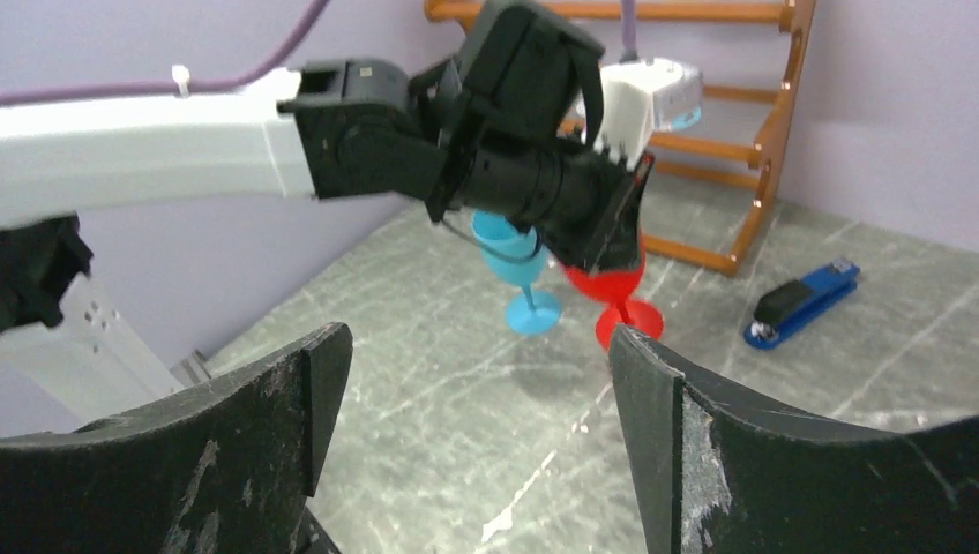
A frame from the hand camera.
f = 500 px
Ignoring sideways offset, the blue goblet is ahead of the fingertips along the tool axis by 28.2 centimeters.
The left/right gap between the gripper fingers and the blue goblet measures 1.9 centimeters to the right.
